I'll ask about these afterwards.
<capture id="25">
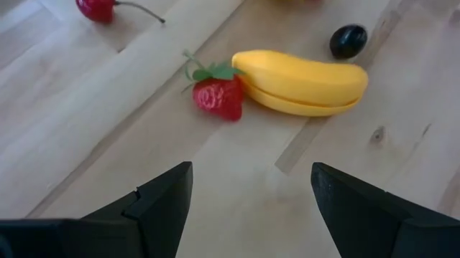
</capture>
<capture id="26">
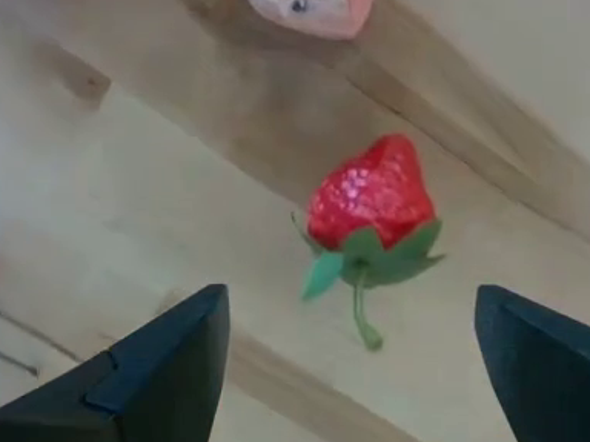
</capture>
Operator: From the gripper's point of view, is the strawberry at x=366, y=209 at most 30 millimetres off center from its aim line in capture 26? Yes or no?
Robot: yes
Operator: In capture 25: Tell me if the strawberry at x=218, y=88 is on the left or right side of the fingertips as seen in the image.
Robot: left
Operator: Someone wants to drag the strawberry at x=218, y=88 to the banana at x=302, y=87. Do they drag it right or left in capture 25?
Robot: right
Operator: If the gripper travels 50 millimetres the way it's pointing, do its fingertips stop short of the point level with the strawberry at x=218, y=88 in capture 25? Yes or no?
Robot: no
